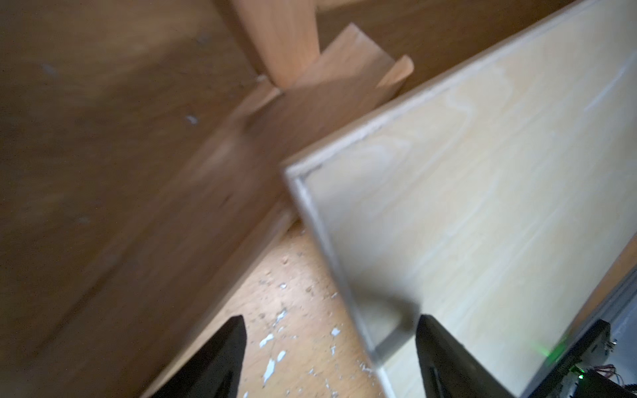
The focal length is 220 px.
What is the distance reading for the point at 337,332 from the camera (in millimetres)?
153

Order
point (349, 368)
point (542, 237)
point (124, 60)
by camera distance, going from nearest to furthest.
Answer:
point (124, 60), point (542, 237), point (349, 368)

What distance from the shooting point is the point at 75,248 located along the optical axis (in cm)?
9.2

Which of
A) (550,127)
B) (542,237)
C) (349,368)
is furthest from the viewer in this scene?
(349,368)

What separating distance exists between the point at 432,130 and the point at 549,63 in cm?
7.4

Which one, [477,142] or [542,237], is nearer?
[477,142]

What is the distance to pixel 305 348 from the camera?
0.474ft

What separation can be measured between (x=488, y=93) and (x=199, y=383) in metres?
0.14

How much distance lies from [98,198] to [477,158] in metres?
0.16

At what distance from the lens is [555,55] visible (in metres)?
0.10

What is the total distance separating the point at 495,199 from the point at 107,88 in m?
0.17

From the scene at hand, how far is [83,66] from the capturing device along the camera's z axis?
0.08 meters

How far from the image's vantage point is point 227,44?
0.329 feet

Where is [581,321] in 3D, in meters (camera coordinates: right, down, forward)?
(0.338, 0.148, 0.294)

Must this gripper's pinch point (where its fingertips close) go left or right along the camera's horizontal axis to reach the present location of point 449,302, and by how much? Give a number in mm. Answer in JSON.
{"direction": "right", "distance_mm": 60}

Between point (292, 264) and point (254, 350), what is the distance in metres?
0.05

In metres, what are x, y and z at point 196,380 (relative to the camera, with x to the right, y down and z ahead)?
(-0.038, 0.049, 0.064)

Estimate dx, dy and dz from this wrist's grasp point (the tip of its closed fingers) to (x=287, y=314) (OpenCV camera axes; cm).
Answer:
(-2.4, 1.4, 4.1)

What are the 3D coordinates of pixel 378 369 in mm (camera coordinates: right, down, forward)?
(22, 68, 96)

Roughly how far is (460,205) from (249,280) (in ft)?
0.37

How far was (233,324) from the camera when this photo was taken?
88mm

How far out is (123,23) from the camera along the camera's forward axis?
0.09 m

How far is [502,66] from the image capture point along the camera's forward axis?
90 mm

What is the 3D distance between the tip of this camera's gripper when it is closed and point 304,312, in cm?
4.9

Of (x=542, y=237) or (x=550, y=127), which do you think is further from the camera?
(x=542, y=237)

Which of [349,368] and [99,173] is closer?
[99,173]

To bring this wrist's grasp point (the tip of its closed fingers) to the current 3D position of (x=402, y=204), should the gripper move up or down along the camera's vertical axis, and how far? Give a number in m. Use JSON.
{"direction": "up", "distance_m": 0.050}
